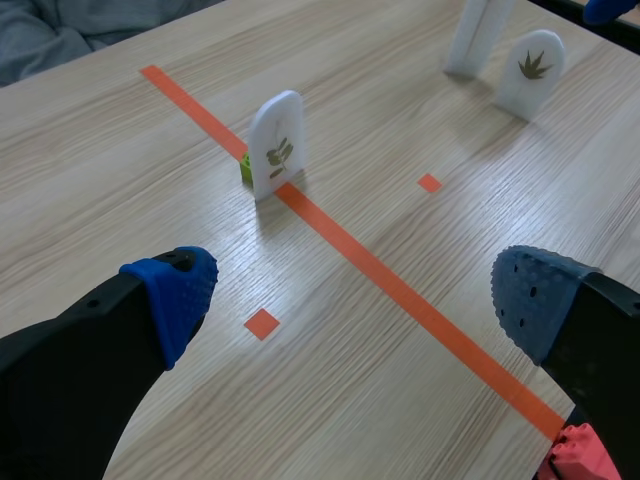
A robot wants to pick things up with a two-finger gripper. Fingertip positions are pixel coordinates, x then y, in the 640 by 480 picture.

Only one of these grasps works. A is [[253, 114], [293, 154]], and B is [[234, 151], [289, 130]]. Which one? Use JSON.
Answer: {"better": "A", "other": "finger_hits_object"}

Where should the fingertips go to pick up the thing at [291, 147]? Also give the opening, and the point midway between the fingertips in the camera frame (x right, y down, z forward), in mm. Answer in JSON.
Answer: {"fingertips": [[241, 158], [309, 113]], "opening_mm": 75, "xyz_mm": [-37, -92, 318]}

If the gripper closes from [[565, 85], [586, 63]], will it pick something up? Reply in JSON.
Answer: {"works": false, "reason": "misses"}

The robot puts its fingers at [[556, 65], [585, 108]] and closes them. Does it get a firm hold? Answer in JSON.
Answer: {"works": false, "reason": "slips"}

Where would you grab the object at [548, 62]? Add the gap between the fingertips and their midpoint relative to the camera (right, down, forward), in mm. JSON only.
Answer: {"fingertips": [[504, 61], [569, 63]], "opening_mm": 72, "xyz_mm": [223, -195, 406]}

